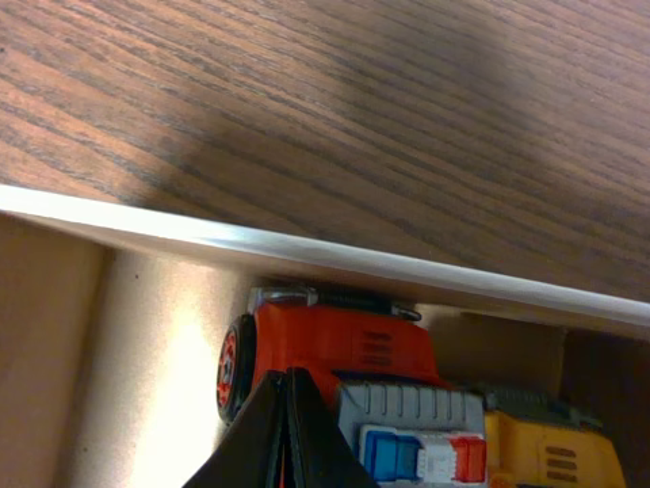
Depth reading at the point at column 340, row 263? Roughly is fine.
Approx. 8 centimetres
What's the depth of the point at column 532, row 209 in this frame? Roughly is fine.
Approx. 19 centimetres
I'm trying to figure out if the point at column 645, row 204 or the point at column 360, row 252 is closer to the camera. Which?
The point at column 360, row 252
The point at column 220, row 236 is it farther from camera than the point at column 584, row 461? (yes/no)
No
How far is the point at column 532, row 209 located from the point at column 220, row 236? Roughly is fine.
Approx. 16 centimetres
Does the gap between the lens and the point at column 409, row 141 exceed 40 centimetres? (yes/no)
No
